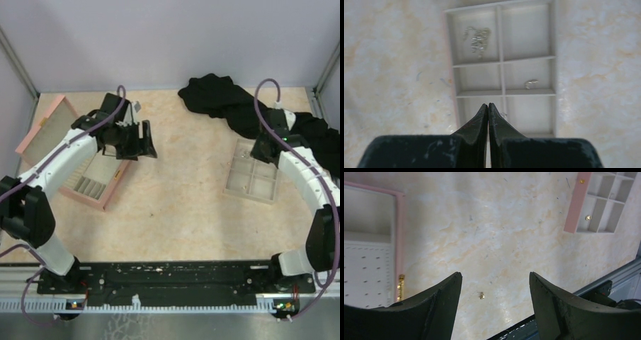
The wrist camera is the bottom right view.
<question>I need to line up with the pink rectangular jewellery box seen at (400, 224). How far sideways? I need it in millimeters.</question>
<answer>102 left</answer>
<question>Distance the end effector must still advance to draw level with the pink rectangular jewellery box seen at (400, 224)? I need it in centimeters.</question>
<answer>4.8</answer>
